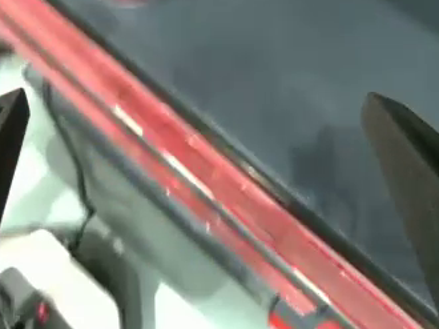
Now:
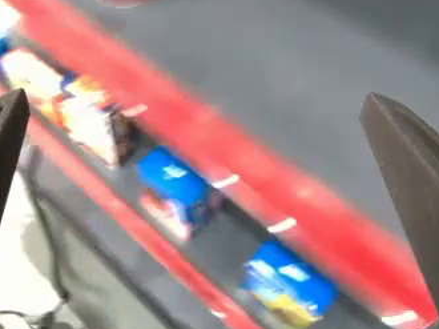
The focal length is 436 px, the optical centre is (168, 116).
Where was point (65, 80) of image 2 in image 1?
hidden
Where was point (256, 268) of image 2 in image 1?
hidden
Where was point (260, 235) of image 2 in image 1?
hidden
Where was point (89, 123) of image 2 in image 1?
hidden
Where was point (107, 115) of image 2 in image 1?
hidden
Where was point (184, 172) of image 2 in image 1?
hidden
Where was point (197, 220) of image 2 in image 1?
hidden
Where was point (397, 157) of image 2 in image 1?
on the gripper
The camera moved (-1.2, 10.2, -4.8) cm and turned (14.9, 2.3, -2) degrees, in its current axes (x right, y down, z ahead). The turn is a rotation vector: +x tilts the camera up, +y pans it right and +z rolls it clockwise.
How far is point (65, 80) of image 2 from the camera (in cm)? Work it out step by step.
In image 1: hidden, so can't triangulate
Depth by eye ≈ 59.9 cm
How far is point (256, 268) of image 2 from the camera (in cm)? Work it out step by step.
In image 1: hidden, so can't triangulate
Depth by eye ≈ 48.5 cm
